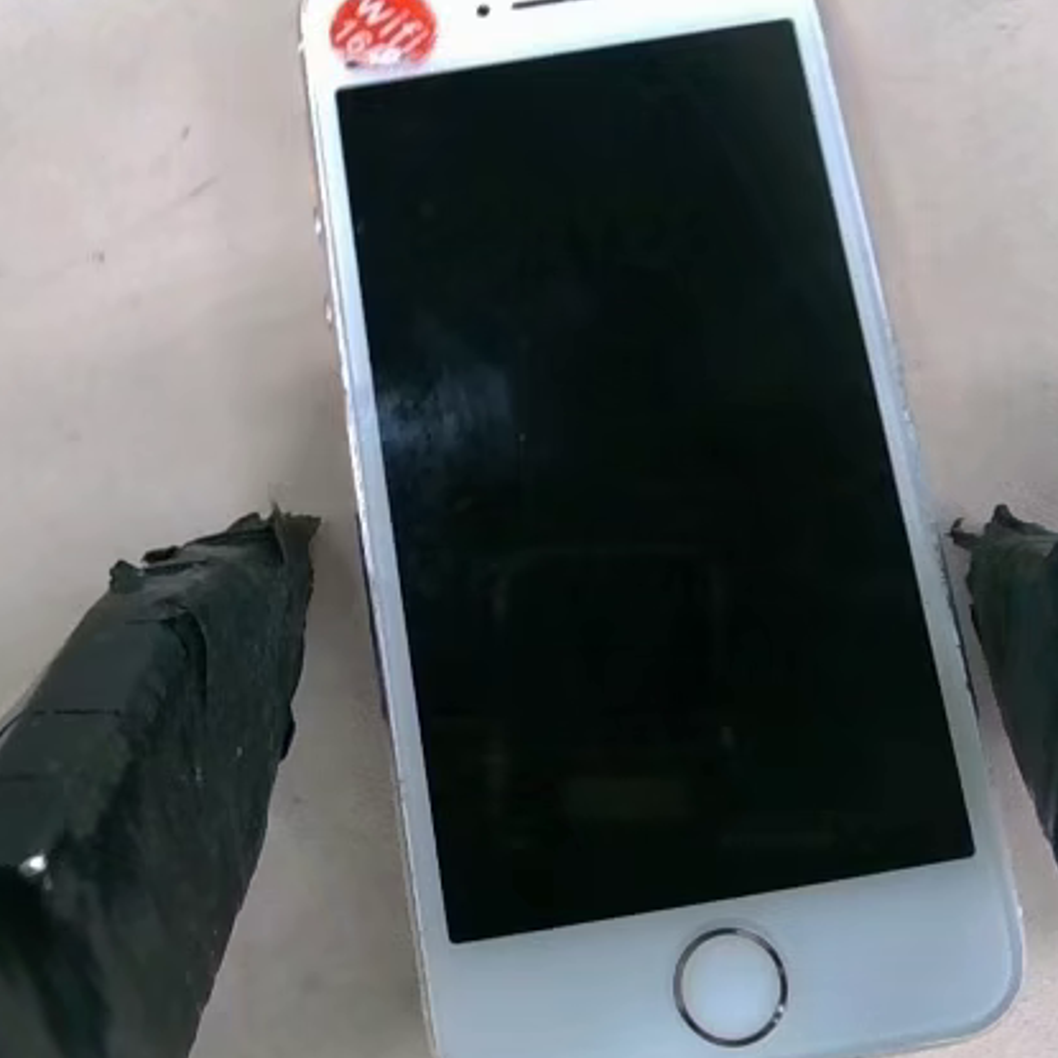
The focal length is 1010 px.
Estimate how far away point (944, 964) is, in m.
0.09
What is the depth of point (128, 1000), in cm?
6.3
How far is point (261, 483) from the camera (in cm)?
11.0
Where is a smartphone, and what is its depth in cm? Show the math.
Pixel: (630, 483)
Edge pixels: (362, 543), (917, 457)
Span in the image = √((917 − 362)² + (543 − 457)²) = 562 px
Actual span ≈ 5.4 cm
Depth = focal length × actual span ÷ span in the image = 1010 × 5.4 ÷ 562 = 9.7 cm
